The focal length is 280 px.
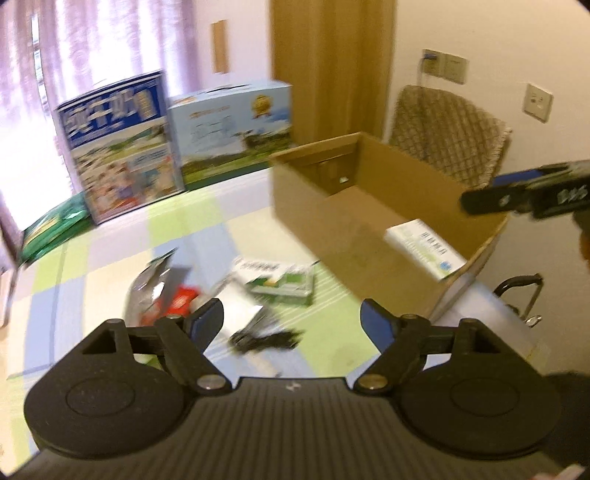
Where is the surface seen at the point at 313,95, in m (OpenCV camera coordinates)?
(0.060, -0.426, 0.756)

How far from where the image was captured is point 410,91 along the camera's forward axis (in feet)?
2.555

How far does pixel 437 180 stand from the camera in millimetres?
408

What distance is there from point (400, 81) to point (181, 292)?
977mm

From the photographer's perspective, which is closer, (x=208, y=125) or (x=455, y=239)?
(x=455, y=239)

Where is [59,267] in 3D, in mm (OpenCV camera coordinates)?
(-468, 62, 398)

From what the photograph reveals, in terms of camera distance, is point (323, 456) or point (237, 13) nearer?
point (323, 456)

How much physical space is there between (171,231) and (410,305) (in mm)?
423

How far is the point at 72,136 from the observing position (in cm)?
36.4

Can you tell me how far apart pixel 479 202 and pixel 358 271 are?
200mm

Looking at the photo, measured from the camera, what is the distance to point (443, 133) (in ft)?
2.401

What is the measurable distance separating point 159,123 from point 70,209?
280mm

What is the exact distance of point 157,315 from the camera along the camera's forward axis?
0.334 m

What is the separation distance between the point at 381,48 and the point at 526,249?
0.839 meters

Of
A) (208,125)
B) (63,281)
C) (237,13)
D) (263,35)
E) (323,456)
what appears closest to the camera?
(323,456)

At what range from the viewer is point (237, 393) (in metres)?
0.056

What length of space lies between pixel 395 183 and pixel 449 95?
0.476 m

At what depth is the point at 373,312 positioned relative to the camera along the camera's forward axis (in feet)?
0.393

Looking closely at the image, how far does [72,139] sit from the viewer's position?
368 millimetres

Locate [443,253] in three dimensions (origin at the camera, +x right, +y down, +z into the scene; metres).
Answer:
(0.221, 0.025, 0.365)

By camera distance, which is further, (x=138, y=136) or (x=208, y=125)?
(x=208, y=125)

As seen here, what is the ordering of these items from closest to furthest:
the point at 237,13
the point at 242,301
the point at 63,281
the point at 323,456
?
the point at 323,456 → the point at 242,301 → the point at 63,281 → the point at 237,13

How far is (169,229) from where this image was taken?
48.9 cm
